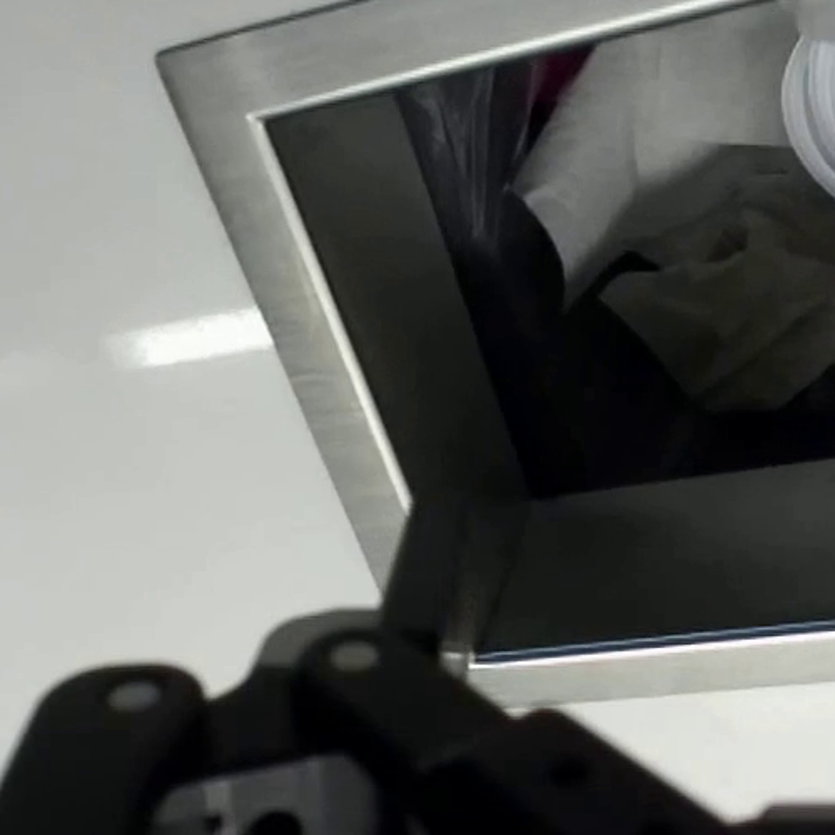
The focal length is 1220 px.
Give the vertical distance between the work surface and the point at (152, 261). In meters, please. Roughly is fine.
Its height is 0.00 metres.
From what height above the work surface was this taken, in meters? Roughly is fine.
It's 0.24 metres up.
